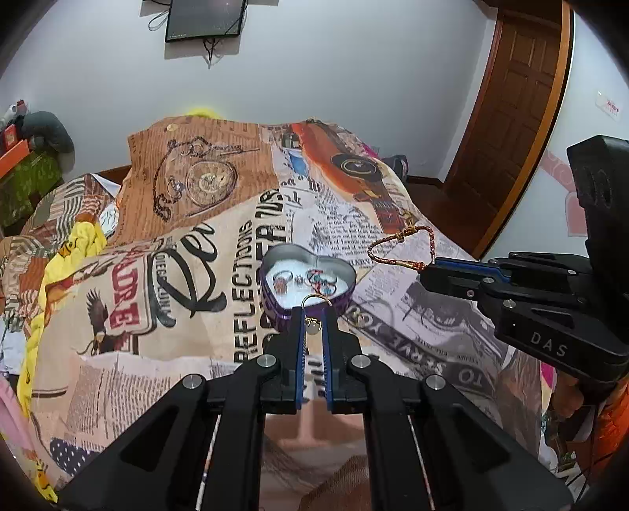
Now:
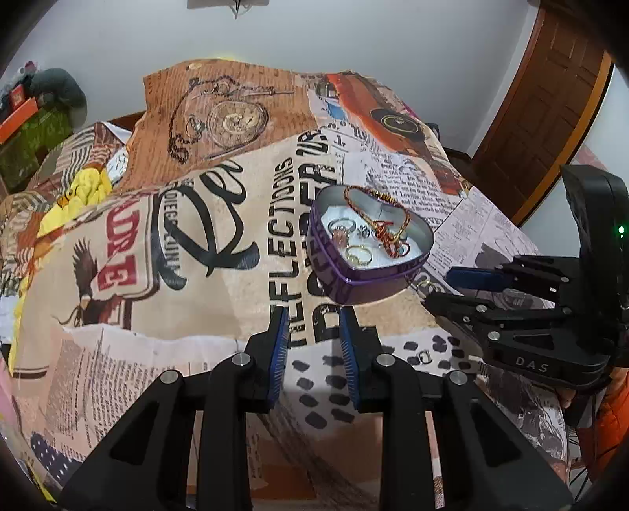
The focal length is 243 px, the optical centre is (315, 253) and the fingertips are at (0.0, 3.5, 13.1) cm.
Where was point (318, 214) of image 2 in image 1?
[265, 269]
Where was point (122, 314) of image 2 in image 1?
[131, 345]
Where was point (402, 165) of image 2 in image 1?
[347, 214]
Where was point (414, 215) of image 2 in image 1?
[344, 262]
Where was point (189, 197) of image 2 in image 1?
[174, 258]
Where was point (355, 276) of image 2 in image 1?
[290, 313]
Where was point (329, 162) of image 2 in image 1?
[280, 222]
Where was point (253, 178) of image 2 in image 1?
[222, 239]
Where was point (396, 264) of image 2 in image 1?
[324, 302]
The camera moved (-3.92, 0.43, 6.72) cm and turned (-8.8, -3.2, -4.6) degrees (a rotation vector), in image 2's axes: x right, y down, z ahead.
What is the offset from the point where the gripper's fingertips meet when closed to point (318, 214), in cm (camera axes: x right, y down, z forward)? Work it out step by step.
Same point in image 1: (265, 269)
Lens distortion: small
With the camera's turn undone = (265, 269) rotated by (8.8, 3.2, 4.6) degrees = (279, 228)
Disparity in x = 279 - 318 = -39 px
Pixels from centre = 279 - 315 = -36 px
Depth = (focal length * move right - pixels from centre * move ahead) / disparity = (243 * (-3.92) - (-36) * 6.72) / (-39) = (-952.56 - (-241.92)) / (-39) = -710.64 / (-39) = 18.2 cm
Right of the camera = (x - centre x) * depth / focal length = (318 - 315) * 18.2 / 243 = 0.2 cm
Down from the camera = (y - centre y) * depth / focal length = (214 - 253) * 18.2 / 243 = -2.9 cm
Offset = (right, down, depth) - fingertips = (0.2, -2.9, 18.2) - (0.0, 3.5, 13.1) = (0.2, -6.4, 5.1) cm
Would the fingertips close on that exact spot? no
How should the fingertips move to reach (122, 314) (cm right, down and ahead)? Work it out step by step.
Same point in image 1: (131, 345)
Lens distortion: too large to triangulate
Depth by eye: about 12.3 cm
Right of the camera: about -13.3 cm
Down from the camera: about 4.2 cm
Offset = (right, down, depth) - fingertips = (-13.3, 4.2, 12.3) - (0.0, 3.5, 13.1) = (-13.3, 0.7, -0.8) cm
Would the fingertips close on that exact spot? no
